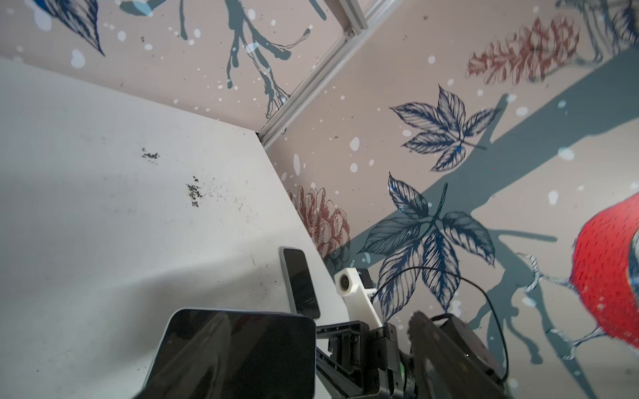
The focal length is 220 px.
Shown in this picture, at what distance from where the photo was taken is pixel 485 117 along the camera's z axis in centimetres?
47.0

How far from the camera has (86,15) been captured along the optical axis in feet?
1.100

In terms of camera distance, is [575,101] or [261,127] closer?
[575,101]

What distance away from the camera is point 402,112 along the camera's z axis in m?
0.556

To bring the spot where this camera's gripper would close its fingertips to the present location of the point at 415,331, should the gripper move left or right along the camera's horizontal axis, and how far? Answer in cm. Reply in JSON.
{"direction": "right", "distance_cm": 3.9}

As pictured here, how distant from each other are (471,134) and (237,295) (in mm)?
553

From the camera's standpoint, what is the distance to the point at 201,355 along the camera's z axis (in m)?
0.072

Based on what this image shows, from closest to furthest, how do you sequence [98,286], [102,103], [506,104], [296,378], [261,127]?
[296,378] < [98,286] < [102,103] < [506,104] < [261,127]

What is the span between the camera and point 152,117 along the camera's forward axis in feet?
1.456

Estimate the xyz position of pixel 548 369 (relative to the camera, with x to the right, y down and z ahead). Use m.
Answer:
(0.450, 0.321, 0.439)

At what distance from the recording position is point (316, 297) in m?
0.518

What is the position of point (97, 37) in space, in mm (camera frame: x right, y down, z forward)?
(-355, -236, 360)

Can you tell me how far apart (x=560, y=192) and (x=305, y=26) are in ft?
2.034

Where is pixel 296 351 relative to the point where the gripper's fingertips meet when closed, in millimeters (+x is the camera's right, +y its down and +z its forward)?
(-21, 93, 127)

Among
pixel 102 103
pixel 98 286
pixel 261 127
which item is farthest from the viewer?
pixel 261 127

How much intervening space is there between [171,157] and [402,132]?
20.09 inches

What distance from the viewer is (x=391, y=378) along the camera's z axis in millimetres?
222

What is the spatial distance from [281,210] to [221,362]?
20.38 inches

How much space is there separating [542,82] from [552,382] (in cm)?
54.2

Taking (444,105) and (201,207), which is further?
(444,105)

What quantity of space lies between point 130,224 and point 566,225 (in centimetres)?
72.9

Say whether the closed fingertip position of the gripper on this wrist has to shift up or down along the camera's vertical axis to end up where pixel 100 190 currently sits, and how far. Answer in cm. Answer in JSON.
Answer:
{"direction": "up", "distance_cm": 5.6}

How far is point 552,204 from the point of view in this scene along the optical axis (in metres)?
0.423

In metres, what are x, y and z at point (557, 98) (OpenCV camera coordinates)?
(0.442, -0.166, 0.414)

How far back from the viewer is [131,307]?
0.876 ft

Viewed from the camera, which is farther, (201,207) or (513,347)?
(513,347)

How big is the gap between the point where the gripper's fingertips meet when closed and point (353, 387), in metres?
0.184
